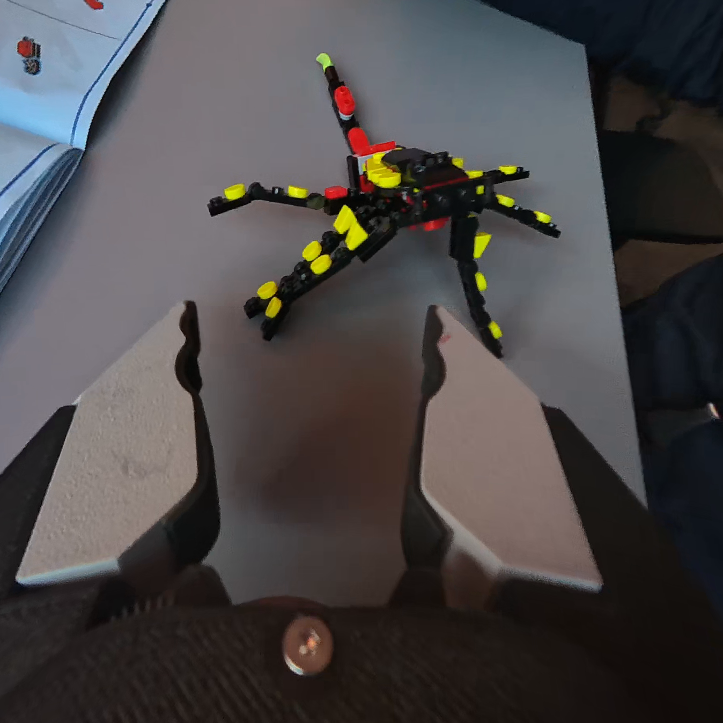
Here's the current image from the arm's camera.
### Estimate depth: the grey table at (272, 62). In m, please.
0.225

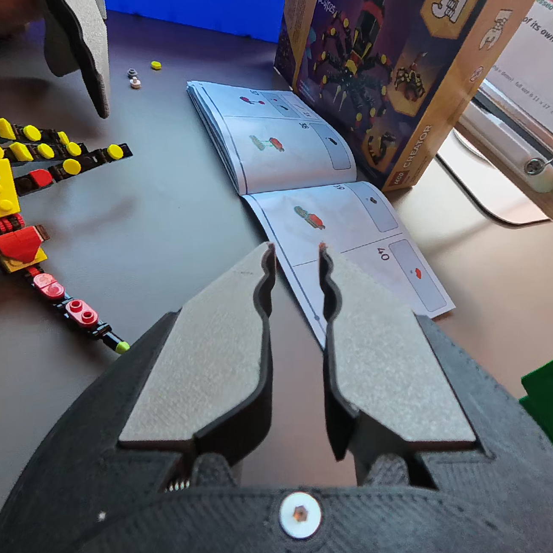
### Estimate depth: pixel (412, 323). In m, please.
0.090

